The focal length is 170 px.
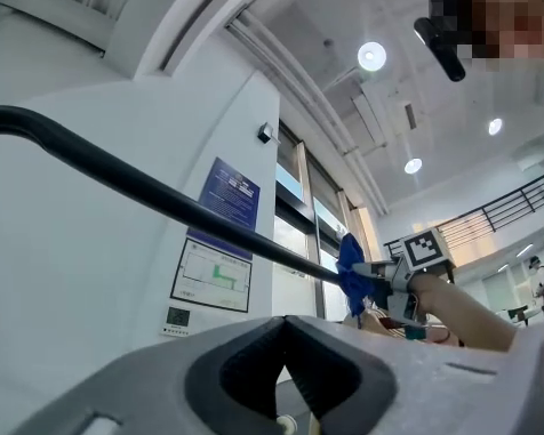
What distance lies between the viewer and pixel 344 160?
3.775 meters

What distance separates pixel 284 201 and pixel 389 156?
421.0 cm

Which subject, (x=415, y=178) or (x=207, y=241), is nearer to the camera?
(x=207, y=241)

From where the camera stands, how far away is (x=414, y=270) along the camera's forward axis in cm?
21.1

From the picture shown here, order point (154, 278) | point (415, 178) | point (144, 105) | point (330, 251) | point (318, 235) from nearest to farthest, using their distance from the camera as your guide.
point (154, 278)
point (144, 105)
point (318, 235)
point (330, 251)
point (415, 178)

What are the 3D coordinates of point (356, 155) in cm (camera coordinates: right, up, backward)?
(194.9, 149.2, -372.2)

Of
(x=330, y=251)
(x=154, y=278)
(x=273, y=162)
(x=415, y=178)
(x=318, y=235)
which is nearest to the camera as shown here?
(x=154, y=278)

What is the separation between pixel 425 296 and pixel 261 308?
612 millimetres

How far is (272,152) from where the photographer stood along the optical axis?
53.59 inches

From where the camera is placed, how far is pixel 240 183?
91.0 centimetres

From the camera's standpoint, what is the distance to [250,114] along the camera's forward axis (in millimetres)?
1373

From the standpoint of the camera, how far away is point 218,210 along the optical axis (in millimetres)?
729

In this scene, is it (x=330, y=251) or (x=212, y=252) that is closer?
(x=212, y=252)

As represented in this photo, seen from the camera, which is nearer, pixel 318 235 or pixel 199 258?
pixel 199 258

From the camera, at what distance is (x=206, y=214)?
16.8cm

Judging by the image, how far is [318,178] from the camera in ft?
11.846

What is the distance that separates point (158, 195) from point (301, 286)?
5.007 ft

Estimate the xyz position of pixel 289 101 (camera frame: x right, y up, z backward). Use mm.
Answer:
(283, 2074, -2779)

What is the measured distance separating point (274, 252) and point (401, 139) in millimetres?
5183

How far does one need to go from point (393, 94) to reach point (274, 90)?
8.725ft

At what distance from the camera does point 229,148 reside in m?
0.962

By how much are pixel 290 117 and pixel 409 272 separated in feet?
11.052

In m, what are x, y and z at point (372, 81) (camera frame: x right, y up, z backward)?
(1.933, 2.804, -2.702)
